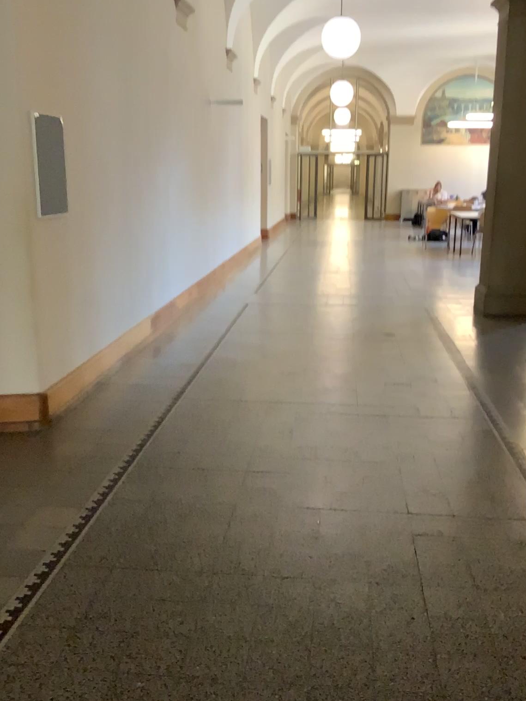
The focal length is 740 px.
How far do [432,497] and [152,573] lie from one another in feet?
4.76

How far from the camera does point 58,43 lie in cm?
462

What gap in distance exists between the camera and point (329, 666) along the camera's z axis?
7.71 ft

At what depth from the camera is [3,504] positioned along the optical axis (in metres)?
3.50

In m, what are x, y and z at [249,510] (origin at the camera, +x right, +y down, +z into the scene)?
(-0.06, 0.75, 3.45)

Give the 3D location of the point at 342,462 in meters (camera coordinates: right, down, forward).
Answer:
(0.44, 0.61, 4.03)

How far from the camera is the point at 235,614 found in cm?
263

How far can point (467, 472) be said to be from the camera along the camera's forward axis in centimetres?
389

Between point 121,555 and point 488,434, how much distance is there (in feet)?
7.91

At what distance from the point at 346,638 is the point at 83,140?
12.3 feet

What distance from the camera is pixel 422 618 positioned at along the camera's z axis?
8.55ft

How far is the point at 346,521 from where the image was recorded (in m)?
3.35

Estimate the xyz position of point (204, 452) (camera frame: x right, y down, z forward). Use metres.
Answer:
(-0.33, 0.57, 4.16)

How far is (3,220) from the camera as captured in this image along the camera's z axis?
4.17 meters

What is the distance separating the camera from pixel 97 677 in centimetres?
230
